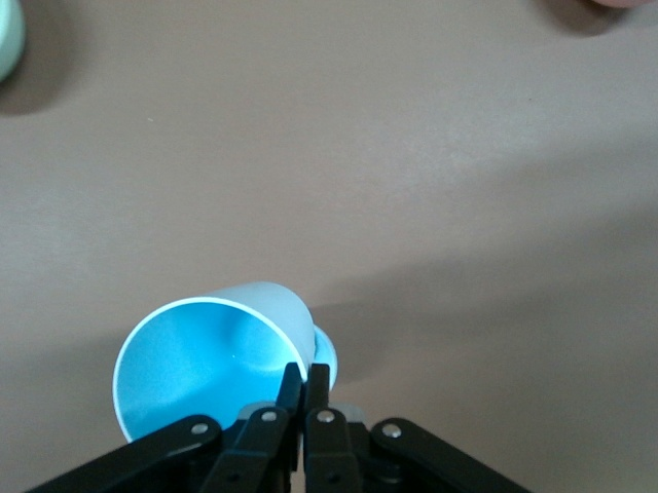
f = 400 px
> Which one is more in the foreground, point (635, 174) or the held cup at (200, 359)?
held cup at (200, 359)
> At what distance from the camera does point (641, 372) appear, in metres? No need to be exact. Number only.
0.42
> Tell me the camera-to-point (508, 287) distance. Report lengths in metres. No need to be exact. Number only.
0.40
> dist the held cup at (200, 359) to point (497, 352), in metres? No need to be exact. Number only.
0.31
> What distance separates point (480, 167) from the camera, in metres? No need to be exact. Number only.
0.40
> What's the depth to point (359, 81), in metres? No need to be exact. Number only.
0.38
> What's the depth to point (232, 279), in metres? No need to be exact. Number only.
0.37
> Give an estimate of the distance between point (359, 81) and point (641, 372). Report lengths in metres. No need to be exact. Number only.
0.43
